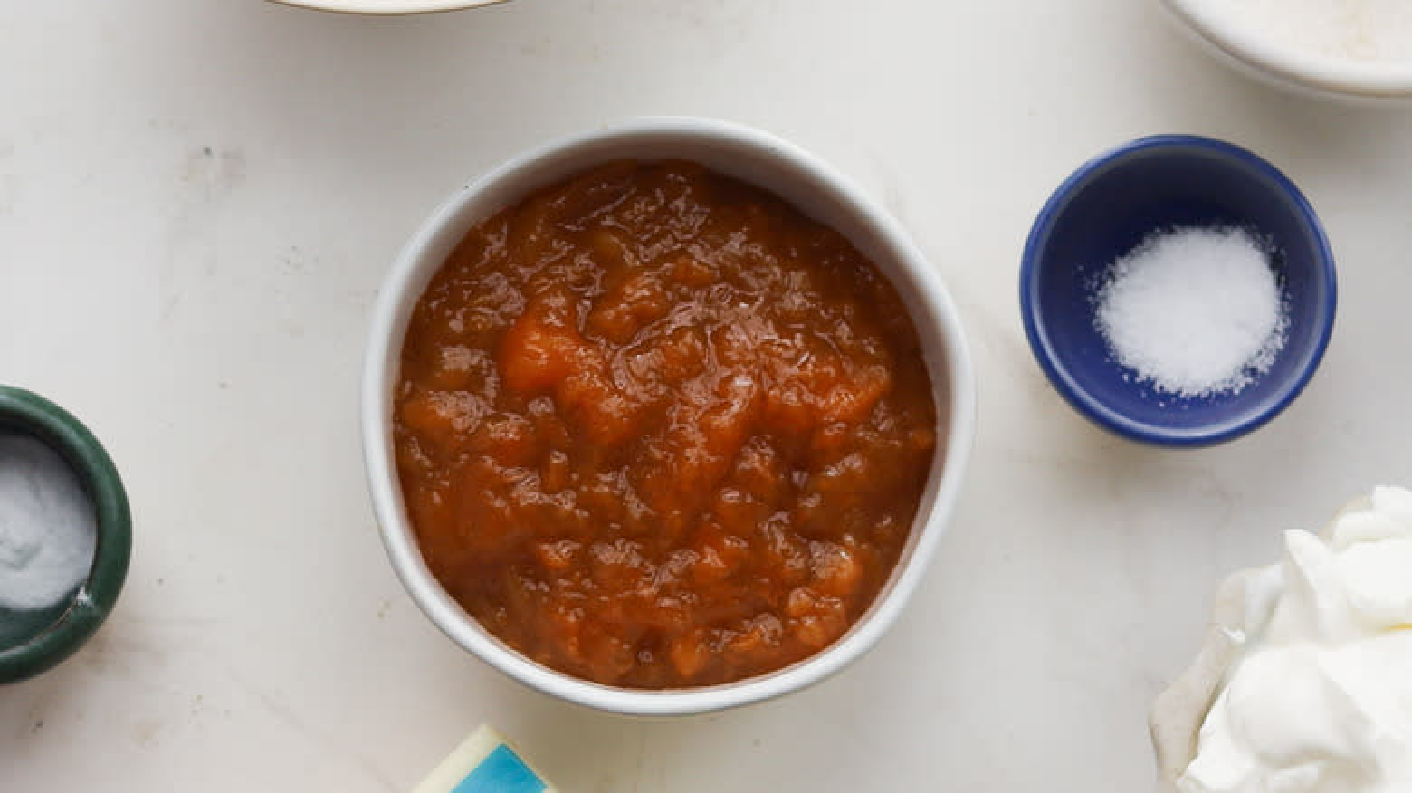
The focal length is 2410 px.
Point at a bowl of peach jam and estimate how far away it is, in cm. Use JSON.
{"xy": [667, 419], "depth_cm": 47.5}
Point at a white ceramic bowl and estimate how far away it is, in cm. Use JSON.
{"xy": [748, 167], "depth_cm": 49.2}
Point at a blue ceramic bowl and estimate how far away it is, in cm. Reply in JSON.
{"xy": [1139, 212], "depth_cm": 52.0}
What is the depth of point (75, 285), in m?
0.52
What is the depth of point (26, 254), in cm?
52.0
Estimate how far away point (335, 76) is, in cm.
52.1
